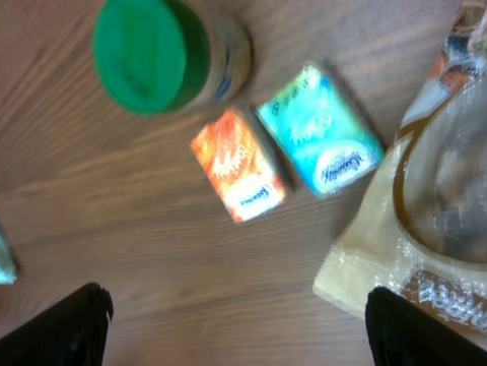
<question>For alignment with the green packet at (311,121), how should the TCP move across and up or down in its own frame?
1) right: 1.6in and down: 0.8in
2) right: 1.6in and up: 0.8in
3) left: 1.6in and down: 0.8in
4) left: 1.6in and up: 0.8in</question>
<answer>2) right: 1.6in and up: 0.8in</answer>
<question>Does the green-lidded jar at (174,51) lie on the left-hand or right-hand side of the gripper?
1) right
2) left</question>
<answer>2) left</answer>
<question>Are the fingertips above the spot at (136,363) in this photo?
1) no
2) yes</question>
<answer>2) yes</answer>
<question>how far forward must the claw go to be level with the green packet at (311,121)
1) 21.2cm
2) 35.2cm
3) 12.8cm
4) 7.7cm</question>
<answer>3) 12.8cm</answer>
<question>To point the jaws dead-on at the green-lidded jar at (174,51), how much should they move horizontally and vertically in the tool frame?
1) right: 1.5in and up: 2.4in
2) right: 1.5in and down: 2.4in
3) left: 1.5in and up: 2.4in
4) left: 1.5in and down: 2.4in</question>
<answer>3) left: 1.5in and up: 2.4in</answer>
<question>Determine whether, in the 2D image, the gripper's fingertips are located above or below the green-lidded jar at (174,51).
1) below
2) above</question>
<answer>1) below</answer>
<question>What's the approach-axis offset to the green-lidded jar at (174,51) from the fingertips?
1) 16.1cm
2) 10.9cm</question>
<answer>2) 10.9cm</answer>
